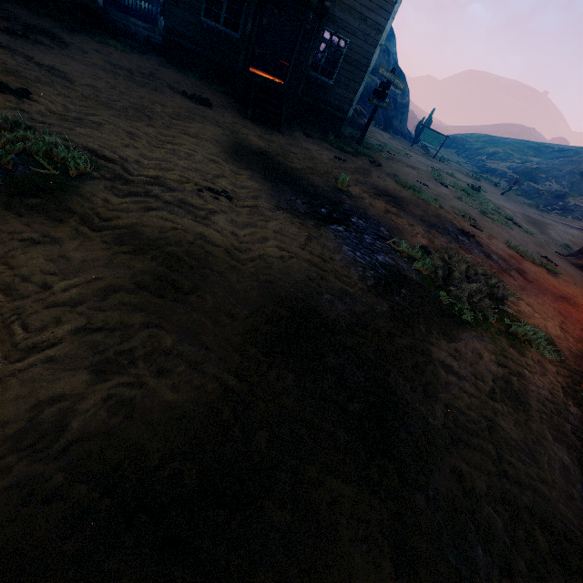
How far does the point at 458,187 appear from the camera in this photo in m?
17.6

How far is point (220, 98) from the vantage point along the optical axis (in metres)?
9.90

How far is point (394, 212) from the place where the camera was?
754 cm

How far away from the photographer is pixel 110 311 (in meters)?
2.20

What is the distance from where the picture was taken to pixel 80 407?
66.1 inches

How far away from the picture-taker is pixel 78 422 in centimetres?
163

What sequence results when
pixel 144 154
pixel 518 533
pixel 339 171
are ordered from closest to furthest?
1. pixel 518 533
2. pixel 144 154
3. pixel 339 171

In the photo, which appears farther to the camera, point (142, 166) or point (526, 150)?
point (526, 150)

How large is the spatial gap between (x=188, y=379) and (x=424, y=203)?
10.5 meters

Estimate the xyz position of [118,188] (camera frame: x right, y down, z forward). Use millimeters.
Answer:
(-2043, -1223, 3449)

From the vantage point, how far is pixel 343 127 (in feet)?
55.9

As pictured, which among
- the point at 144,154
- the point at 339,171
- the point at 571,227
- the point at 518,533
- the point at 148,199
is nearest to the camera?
the point at 518,533

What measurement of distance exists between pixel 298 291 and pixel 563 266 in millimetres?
12978

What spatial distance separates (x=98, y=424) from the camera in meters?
1.67

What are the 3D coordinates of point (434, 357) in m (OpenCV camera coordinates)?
(1.64, 0.76, 3.33)

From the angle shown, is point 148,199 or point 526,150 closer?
point 148,199

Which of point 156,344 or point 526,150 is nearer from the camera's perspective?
point 156,344

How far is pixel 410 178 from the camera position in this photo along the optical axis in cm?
1352

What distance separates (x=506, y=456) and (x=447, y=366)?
951 millimetres

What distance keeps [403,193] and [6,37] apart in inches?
433

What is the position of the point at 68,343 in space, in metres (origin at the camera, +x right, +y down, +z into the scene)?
(-1.48, 0.35, 1.94)

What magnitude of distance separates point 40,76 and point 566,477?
31.4ft

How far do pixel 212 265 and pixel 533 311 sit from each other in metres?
6.51
